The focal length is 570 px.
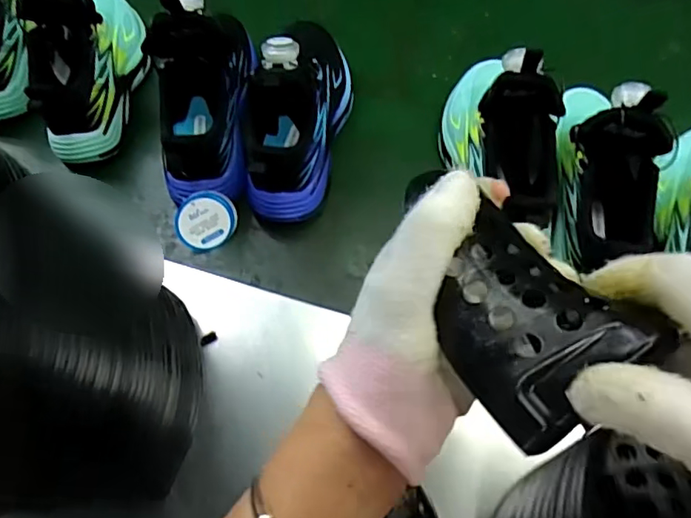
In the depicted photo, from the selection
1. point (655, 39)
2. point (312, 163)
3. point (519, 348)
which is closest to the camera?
point (519, 348)

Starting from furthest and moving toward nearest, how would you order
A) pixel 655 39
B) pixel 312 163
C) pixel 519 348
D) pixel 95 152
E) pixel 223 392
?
pixel 655 39 → pixel 95 152 → pixel 312 163 → pixel 223 392 → pixel 519 348

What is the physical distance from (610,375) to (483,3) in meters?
0.55

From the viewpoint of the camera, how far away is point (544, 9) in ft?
2.06

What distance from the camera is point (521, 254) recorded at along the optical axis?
238 millimetres

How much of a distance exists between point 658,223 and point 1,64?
61.8cm

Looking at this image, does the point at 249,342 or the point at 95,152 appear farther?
the point at 95,152

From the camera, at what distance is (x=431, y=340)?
0.743 ft

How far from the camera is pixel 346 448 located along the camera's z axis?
22.5 centimetres

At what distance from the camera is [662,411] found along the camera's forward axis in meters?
0.18

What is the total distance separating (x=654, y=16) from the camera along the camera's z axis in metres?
0.62

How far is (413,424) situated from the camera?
22.9cm

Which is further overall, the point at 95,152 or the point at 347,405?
the point at 95,152

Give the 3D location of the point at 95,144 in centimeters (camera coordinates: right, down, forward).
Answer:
(-23.7, -10.8, 53.9)

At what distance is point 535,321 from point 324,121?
33.5 centimetres

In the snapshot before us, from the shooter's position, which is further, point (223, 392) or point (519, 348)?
point (223, 392)

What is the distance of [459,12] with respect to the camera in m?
0.62

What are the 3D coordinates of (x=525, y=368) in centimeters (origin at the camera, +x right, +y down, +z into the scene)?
(6.6, 4.0, 20.8)

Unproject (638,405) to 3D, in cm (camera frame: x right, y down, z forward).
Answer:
(9.2, 4.6, 17.9)

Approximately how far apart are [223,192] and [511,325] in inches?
13.68

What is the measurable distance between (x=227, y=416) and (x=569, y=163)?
339 millimetres

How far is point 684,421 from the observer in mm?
172

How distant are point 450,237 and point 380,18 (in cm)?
45.3
